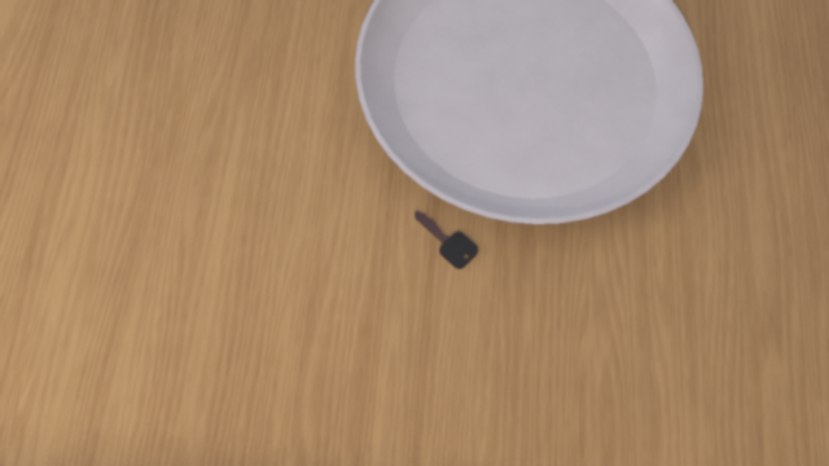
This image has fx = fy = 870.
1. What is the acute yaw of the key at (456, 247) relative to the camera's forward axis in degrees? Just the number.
49
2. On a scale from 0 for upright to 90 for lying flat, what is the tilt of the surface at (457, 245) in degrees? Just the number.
90
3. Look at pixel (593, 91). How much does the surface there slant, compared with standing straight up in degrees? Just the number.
90
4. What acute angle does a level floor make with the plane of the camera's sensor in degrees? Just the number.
23
